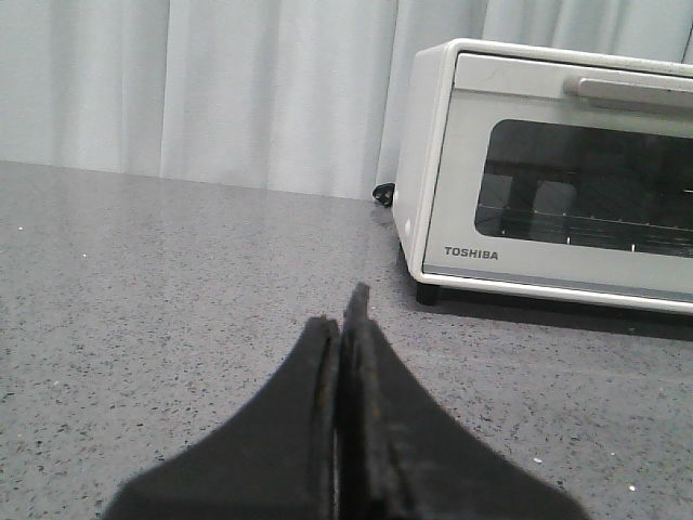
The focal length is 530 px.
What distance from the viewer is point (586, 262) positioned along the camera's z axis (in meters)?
0.408

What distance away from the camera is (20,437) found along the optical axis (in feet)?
0.796

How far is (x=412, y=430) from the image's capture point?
7.4cm

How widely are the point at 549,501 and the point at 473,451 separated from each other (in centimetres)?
1.3

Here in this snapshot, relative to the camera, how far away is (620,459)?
0.274m

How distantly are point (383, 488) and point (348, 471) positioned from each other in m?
0.028

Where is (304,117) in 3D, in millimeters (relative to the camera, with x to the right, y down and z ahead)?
(-61, -169, 757)

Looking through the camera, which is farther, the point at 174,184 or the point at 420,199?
the point at 174,184

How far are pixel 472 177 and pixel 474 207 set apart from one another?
2.3cm

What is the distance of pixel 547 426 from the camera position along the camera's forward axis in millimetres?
294

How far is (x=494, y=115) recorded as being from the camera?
1.230 ft

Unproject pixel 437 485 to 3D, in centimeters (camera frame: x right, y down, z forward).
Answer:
(1.0, 2.8, 6.1)

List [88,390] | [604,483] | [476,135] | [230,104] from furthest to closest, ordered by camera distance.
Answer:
[230,104]
[476,135]
[88,390]
[604,483]

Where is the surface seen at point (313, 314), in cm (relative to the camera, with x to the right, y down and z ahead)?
(-2.5, 5.9, 39.7)

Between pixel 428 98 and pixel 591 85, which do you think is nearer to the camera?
pixel 591 85

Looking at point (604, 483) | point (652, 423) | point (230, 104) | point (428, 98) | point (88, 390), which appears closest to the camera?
point (604, 483)

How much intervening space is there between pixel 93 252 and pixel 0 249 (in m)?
0.073

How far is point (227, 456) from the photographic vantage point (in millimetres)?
64

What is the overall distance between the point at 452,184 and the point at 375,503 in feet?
1.125

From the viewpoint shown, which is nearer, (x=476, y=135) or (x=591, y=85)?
(x=591, y=85)

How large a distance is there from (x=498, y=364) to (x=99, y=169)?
2.120 feet

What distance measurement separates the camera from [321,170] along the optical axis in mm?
782

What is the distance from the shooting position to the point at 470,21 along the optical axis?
0.708 meters
